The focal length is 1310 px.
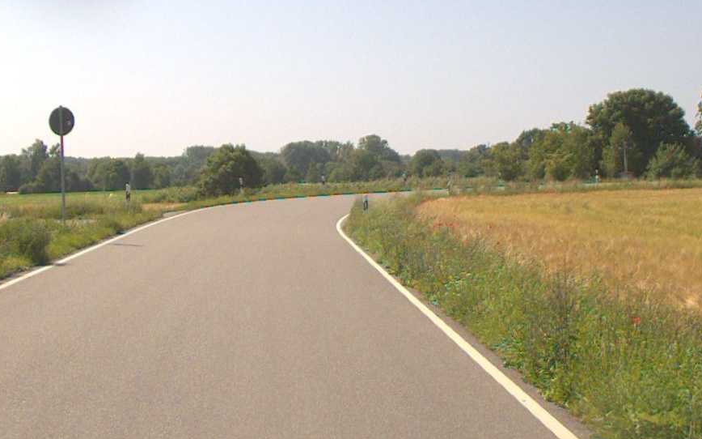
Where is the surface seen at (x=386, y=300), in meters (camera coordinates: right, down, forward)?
(0.45, 0.97, 16.46)

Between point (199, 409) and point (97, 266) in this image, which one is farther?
point (97, 266)

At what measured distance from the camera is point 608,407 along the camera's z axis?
8.46 meters

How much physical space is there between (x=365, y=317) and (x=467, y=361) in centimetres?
341

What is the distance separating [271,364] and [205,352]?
0.80 metres

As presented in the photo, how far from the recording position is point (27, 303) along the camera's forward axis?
15208 millimetres

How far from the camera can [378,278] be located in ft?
66.5

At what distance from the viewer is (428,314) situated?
14.9 meters

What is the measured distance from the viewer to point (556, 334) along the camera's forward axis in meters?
10.0

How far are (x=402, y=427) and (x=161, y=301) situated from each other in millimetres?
7993

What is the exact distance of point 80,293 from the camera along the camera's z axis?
16612 millimetres

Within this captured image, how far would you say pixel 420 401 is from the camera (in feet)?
29.9

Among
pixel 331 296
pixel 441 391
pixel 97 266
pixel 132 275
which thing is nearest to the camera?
pixel 441 391

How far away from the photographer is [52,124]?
28.5 metres

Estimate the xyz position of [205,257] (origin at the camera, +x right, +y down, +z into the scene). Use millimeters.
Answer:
(-2683, 666, 23901)

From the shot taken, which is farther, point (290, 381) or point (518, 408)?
point (290, 381)

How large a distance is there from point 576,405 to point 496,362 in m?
2.07

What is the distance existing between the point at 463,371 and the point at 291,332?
2.78 metres

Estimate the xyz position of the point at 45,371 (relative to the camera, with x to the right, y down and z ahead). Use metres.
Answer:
(-2.39, 1.13, 10.20)

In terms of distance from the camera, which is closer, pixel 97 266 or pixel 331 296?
pixel 331 296

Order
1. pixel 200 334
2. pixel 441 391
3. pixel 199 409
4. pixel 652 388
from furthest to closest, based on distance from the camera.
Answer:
pixel 200 334, pixel 441 391, pixel 199 409, pixel 652 388

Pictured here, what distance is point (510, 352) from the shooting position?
1166cm

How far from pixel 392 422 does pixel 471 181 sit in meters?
70.1
